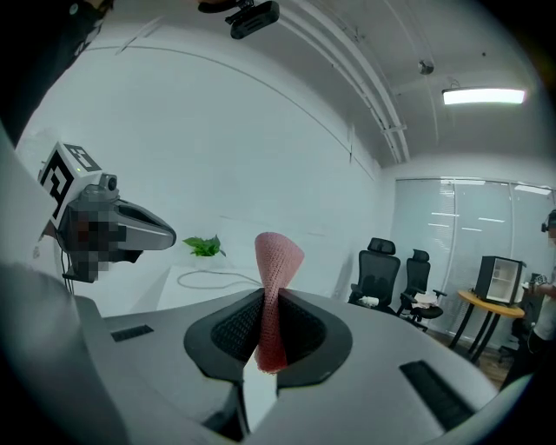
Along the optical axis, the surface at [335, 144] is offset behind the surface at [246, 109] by 0.5 metres.
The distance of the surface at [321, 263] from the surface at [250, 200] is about 1.0 metres.
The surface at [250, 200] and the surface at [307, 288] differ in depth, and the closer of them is the surface at [250, 200].
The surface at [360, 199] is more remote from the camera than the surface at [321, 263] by 0.4 metres.
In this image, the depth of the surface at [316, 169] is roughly 1.1 metres.
